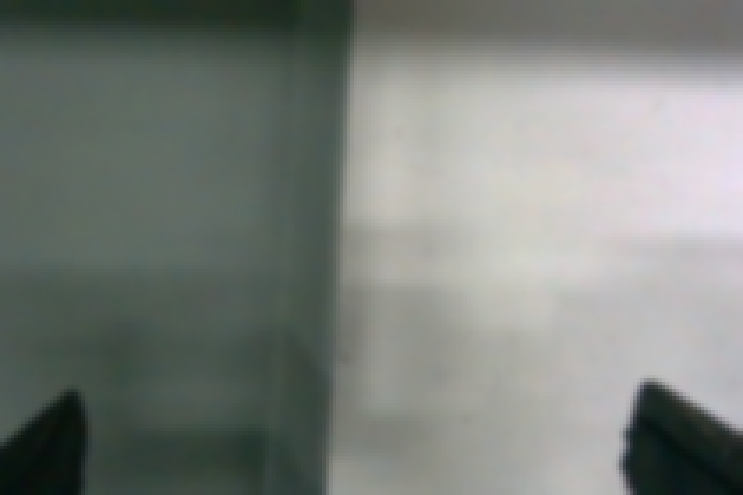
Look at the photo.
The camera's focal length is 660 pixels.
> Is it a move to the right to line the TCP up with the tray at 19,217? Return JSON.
{"value": false}
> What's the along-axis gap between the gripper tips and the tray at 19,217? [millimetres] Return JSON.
{"value_mm": 42}
